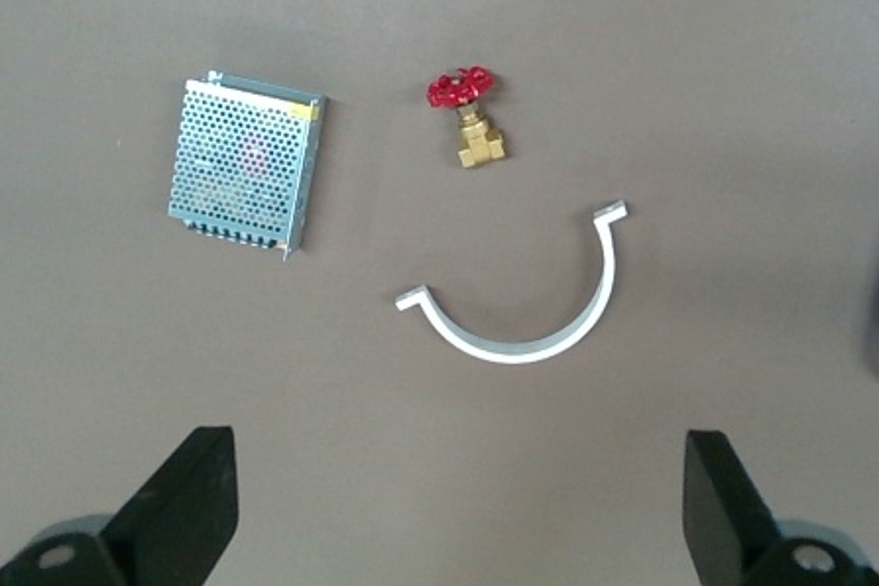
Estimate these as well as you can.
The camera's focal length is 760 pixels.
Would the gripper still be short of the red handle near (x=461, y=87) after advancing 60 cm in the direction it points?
no
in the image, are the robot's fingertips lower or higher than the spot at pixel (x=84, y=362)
lower
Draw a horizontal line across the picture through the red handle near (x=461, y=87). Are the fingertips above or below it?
below
